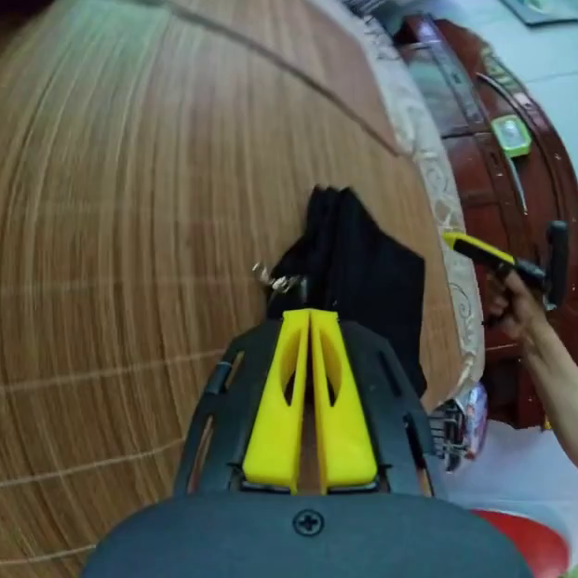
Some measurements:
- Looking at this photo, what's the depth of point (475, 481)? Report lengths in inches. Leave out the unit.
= 41.1
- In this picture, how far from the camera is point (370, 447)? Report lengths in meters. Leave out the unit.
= 0.062
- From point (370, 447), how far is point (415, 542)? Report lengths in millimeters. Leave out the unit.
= 30
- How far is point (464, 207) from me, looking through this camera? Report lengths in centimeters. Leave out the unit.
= 93.6
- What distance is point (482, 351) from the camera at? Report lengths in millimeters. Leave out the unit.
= 851
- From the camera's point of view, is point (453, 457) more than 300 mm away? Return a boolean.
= True
